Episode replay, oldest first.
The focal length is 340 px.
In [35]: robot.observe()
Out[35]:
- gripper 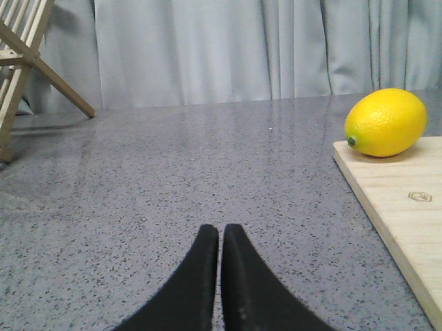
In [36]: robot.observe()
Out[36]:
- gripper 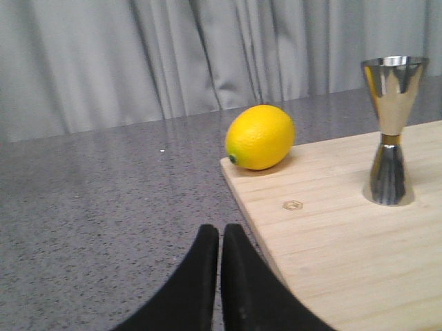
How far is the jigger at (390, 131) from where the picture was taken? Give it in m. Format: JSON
{"answer_m": 0.273}
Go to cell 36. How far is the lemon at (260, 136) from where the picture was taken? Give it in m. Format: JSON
{"answer_m": 0.341}
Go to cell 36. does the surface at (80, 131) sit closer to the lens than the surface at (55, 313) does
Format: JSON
{"answer": false}
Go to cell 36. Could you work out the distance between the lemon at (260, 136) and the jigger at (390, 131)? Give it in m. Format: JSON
{"answer_m": 0.118}
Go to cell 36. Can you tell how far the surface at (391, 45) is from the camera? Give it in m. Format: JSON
{"answer_m": 0.785}
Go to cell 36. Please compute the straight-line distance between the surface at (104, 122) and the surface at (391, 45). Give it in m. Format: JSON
{"answer_m": 0.661}
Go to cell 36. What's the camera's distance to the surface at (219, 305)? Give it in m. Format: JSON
{"answer_m": 0.108}
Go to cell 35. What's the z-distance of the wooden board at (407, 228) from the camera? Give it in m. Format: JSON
{"answer_m": 0.241}
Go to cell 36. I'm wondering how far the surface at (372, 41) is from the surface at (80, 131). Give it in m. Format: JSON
{"answer_m": 0.674}
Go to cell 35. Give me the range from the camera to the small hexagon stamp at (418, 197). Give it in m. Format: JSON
{"answer_m": 0.277}
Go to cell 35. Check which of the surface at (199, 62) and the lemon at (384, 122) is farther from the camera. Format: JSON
{"answer": "surface at (199, 62)"}
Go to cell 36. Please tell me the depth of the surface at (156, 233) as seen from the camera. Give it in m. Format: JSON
{"answer_m": 0.317}
